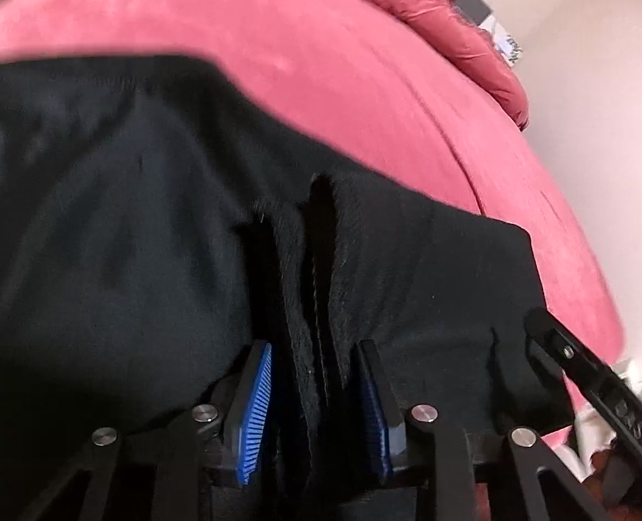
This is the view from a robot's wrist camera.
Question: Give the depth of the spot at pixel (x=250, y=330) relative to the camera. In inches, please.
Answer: 4.9in.

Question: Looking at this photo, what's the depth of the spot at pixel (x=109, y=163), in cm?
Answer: 12.1cm.

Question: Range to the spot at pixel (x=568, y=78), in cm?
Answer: 159.3cm.

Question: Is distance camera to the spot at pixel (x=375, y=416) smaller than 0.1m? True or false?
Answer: True.

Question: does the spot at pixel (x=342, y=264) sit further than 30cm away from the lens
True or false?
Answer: False.

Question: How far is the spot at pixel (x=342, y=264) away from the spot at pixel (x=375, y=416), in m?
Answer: 0.064m.

